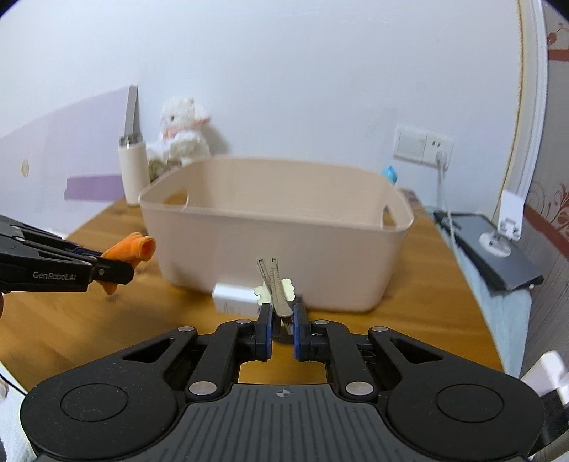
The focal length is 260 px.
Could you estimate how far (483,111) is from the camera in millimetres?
519

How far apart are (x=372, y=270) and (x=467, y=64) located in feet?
2.31

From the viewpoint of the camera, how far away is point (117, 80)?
0.63 meters

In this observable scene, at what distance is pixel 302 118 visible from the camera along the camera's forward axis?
0.65 meters

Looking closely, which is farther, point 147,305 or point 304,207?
point 304,207

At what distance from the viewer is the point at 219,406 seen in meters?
0.05

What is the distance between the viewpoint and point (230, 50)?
0.57 meters

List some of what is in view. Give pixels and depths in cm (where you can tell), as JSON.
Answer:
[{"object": "cream flower", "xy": [288, 289]}, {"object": "dark tablet", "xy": [511, 268], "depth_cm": 45.5}]

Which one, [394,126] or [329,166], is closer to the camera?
[329,166]

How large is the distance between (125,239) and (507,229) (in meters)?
0.69

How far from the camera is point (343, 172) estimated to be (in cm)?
39.3

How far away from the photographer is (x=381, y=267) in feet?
0.81

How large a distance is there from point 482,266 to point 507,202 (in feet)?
0.57

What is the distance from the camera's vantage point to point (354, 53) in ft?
1.73

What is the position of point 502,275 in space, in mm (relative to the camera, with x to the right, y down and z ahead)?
(481, 59, 436)

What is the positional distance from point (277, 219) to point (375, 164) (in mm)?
570

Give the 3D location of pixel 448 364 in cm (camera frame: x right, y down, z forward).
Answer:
(4.7, 3.3, 6.0)
